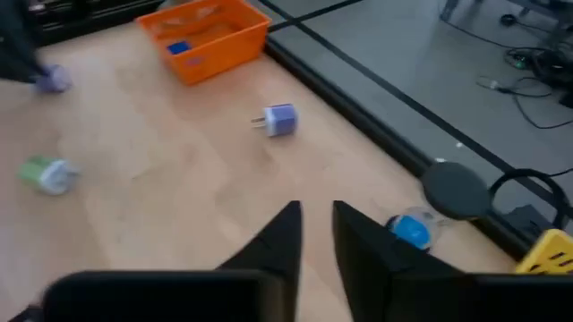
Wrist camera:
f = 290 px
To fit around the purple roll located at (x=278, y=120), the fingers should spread 35 millimeters.
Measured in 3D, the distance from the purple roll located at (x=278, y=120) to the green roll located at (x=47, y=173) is 230 millimeters.
